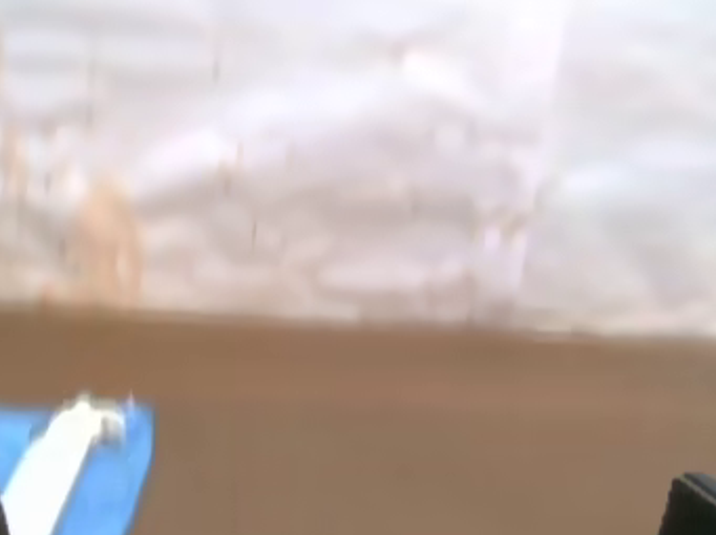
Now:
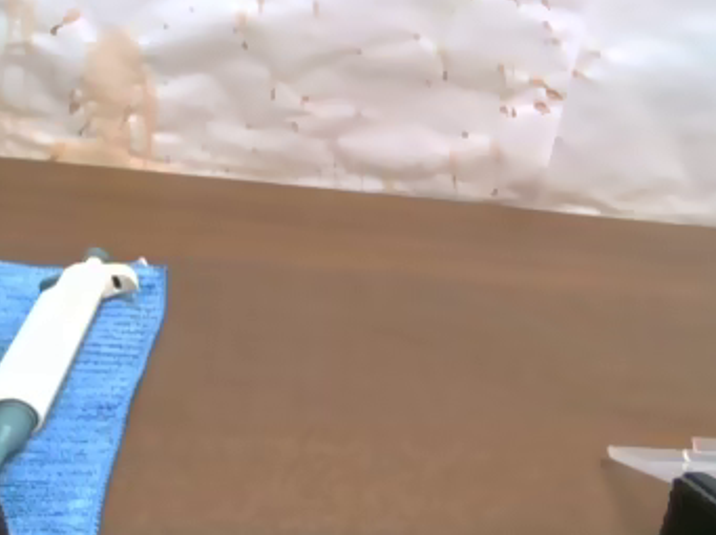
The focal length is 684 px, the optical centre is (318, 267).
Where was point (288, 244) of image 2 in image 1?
[272, 377]
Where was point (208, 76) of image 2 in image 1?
[192, 218]
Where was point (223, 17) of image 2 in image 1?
[205, 165]
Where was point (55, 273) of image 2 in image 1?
[45, 420]
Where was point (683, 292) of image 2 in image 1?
[656, 407]
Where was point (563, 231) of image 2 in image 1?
[537, 351]
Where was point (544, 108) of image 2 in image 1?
[510, 235]
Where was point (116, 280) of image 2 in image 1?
[105, 425]
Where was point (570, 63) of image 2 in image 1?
[530, 194]
